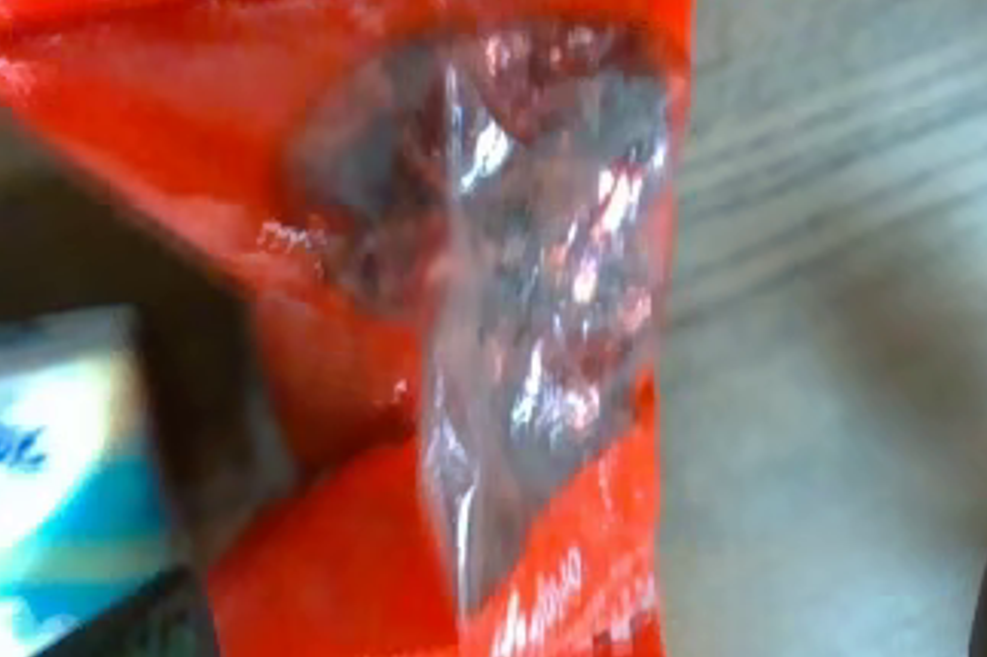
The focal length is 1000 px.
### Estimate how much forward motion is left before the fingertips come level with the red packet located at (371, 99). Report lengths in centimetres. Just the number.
6.1

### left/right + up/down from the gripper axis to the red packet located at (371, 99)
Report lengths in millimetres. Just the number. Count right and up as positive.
-31, 33

